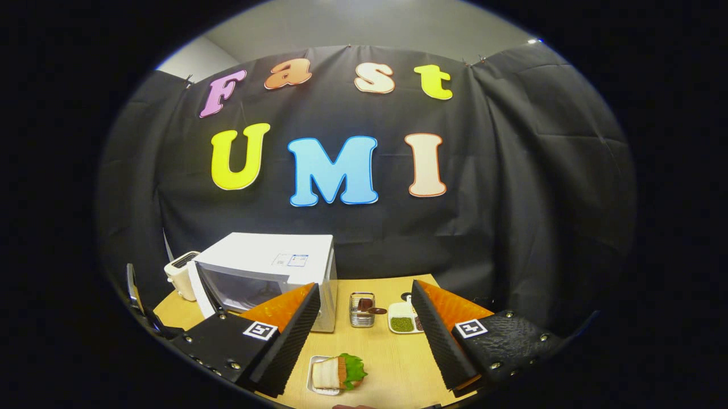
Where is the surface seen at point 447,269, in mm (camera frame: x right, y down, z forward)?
(403, 342, 776)

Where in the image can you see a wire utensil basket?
(361, 309)

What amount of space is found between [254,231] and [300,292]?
27.38 inches

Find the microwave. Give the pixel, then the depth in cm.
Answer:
[267,262], 40.6 cm

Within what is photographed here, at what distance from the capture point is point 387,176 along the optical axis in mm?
709

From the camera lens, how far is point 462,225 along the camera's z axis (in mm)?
750

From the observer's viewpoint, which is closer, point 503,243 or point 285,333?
point 285,333

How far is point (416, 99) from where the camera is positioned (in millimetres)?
671

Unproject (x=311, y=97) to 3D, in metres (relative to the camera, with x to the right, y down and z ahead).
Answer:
(-0.226, -0.532, 0.614)

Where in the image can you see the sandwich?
(338, 372)

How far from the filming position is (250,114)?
581 millimetres

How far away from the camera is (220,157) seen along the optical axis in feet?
1.93

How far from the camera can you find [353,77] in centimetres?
62.0

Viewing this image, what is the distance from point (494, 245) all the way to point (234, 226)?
119.5 cm

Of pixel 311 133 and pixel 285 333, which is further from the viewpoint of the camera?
pixel 311 133

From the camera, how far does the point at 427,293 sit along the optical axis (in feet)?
0.39

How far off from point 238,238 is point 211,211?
274 mm

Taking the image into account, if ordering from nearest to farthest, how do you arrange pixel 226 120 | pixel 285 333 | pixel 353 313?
pixel 285 333
pixel 353 313
pixel 226 120

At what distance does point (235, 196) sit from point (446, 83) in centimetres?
120.0

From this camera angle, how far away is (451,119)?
693 millimetres
